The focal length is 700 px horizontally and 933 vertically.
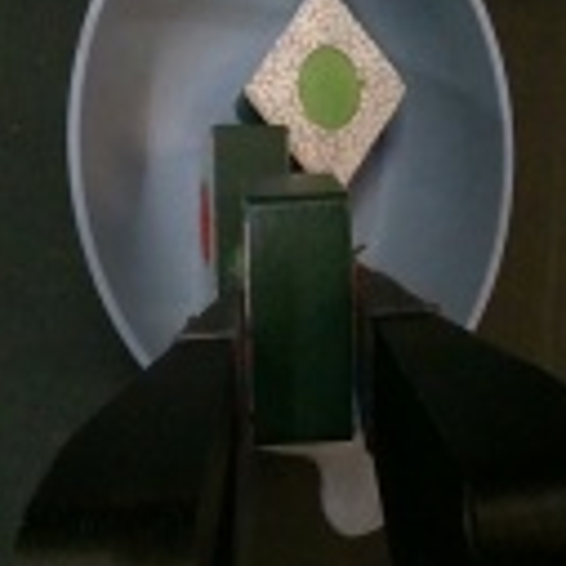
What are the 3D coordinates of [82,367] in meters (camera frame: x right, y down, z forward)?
(-0.059, 0.018, 0.206)

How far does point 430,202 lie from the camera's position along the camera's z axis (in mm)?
208

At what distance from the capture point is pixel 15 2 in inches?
7.86

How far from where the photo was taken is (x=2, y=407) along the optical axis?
0.202 meters

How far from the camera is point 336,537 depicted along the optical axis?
223 millimetres

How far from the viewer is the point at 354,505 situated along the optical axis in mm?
224

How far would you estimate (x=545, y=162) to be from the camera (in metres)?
0.240

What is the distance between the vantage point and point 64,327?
0.672ft

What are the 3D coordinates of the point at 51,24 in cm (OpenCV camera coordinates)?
(-6.9, -5.7, 20.2)

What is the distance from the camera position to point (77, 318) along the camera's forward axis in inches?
8.10

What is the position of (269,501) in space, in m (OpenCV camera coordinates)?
(-0.004, 0.049, 0.218)

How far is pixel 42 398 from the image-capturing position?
0.204 m
